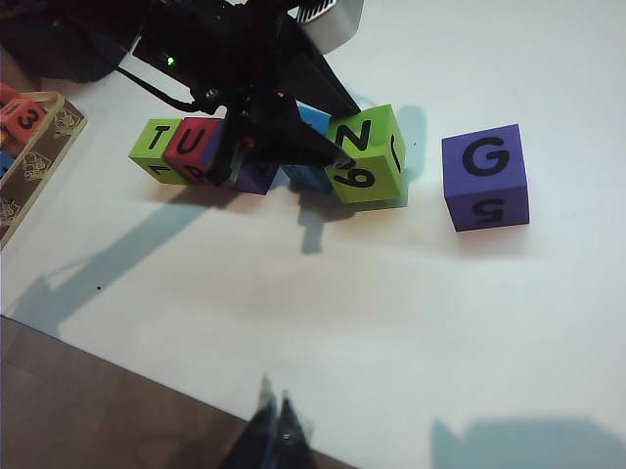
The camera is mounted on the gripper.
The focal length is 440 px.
Between the spot at x=454, y=19 and the spot at x=542, y=326, the one that lies farther from the camera is the spot at x=454, y=19.
Of the spot at x=445, y=98 and the spot at x=368, y=343, the camera is farther from the spot at x=445, y=98.
Between the spot at x=514, y=337 and the spot at x=258, y=190, the greater distance from the camera belongs to the spot at x=258, y=190.
Measured from the camera, the spot at x=195, y=372 is 37.1 centimetres away.
Straight-line distance, the spot at x=195, y=372 to the spot at x=368, y=343: 15.1 centimetres.
